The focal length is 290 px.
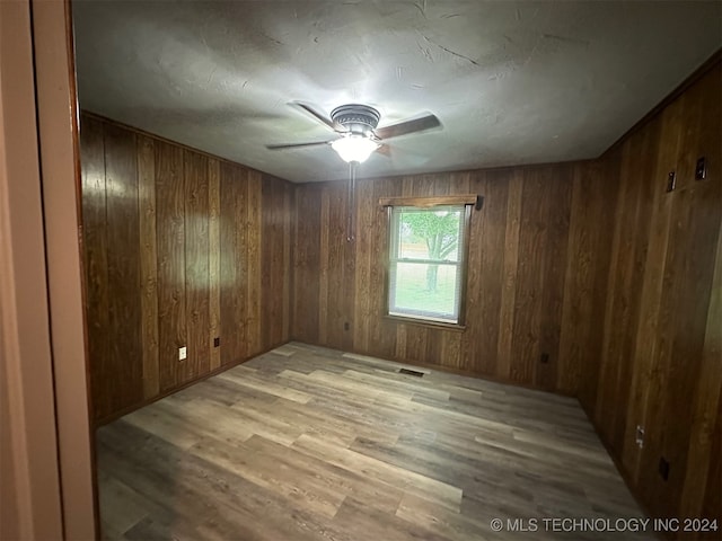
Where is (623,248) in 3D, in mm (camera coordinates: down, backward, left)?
(-166, -2199, -1978)

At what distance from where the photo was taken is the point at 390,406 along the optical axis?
267cm

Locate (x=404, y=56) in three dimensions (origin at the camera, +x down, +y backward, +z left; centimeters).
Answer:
(-97, -132, -20)

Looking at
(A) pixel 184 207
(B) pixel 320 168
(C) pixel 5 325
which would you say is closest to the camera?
(C) pixel 5 325

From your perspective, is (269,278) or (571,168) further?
(269,278)

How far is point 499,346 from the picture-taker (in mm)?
3191

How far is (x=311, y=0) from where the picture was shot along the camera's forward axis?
1053 mm

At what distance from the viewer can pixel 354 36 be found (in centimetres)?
121

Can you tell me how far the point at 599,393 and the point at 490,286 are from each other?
128 cm

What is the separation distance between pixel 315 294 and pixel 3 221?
384 cm

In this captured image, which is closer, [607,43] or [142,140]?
[607,43]

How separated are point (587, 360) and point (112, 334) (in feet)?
13.5

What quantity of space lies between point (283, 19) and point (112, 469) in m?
2.67

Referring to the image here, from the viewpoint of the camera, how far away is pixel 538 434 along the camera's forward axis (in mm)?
2307

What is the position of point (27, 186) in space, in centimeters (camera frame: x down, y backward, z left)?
(-11, -40, 46)

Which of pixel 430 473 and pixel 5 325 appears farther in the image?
pixel 430 473

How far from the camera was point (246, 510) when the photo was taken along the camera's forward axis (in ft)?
5.23

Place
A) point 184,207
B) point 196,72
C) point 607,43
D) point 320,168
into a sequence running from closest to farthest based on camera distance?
1. point 607,43
2. point 196,72
3. point 184,207
4. point 320,168

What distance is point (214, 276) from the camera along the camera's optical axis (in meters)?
3.13

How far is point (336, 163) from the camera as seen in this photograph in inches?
123

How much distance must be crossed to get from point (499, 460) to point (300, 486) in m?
1.34

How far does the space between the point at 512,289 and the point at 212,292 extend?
126 inches

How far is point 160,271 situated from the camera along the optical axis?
2619 millimetres
